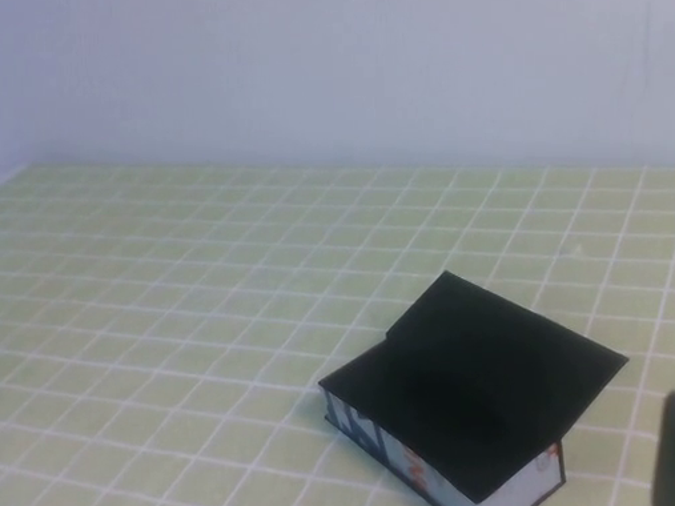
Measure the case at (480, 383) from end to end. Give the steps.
True size: about 13.8 cm
Edge pixels: (402, 480), (537, 314)
Size in the image = sqrt((537 - 402)^2 + (480 - 314)^2) = 214 px
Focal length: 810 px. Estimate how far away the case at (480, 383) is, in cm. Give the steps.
Depth = focal length * true size / size in the image = 810 * 13.8 / 214 = 52.2 cm
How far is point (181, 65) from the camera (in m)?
0.946
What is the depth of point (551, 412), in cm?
47.2
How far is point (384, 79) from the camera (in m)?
0.857
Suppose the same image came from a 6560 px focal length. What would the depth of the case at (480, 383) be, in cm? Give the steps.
Depth = focal length * true size / size in the image = 6560 * 13.8 / 214 = 423.0 cm
